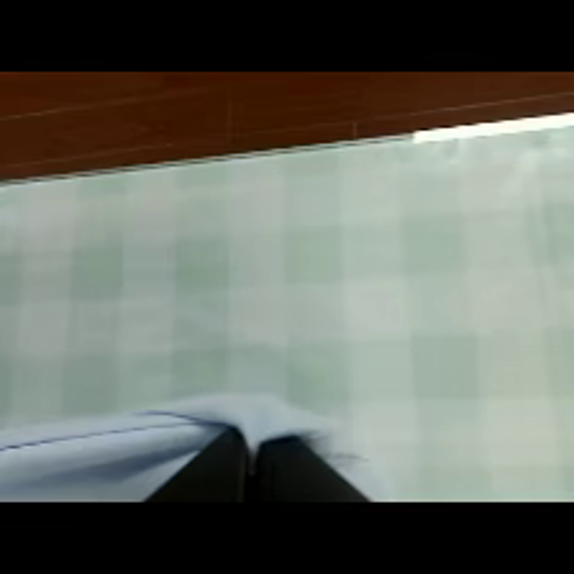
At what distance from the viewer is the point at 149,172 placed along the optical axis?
45.7 cm

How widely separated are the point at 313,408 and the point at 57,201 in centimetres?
25.9

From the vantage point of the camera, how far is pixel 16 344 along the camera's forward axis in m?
0.433

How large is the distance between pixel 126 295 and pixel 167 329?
42 millimetres

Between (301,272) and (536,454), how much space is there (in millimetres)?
187

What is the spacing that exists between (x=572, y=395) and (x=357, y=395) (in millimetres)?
128

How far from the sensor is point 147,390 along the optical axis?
1.325 feet

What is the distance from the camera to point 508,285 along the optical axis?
0.385 metres

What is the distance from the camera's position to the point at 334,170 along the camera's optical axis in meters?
0.430

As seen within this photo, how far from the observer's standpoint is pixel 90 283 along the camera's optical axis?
43.9 cm

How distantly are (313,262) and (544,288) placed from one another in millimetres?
150

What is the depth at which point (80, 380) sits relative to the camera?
0.415m

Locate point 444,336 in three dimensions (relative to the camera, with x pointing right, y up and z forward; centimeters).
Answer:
(12.7, -1.1, 38.1)

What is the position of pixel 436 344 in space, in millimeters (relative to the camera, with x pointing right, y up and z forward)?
(122, -16, 381)

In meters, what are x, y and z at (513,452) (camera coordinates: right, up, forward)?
(0.158, -0.079, 0.351)

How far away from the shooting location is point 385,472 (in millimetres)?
364

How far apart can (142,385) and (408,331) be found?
0.184 m

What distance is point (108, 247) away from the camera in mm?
446
